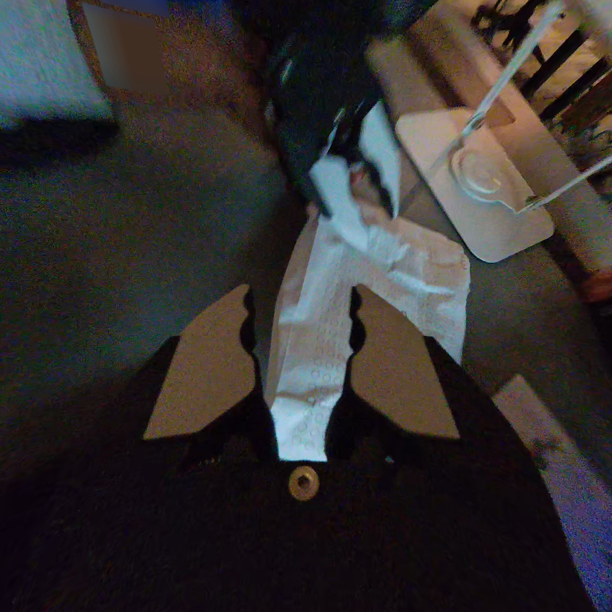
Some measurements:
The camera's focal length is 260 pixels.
Depth to pixel (468, 176), please. Reply in plain English.
=> I'd estimate 12.7 in.
In the actual world, pixel (431, 41) is how far from pixel (568, 69)? Reply in plain English.
=> Roughly 120.7 in in a straight line.
How much deeper does pixel (431, 41) sit in the image than pixel (548, 458)? Reply in plain English.
=> Roughly 7.2 in.
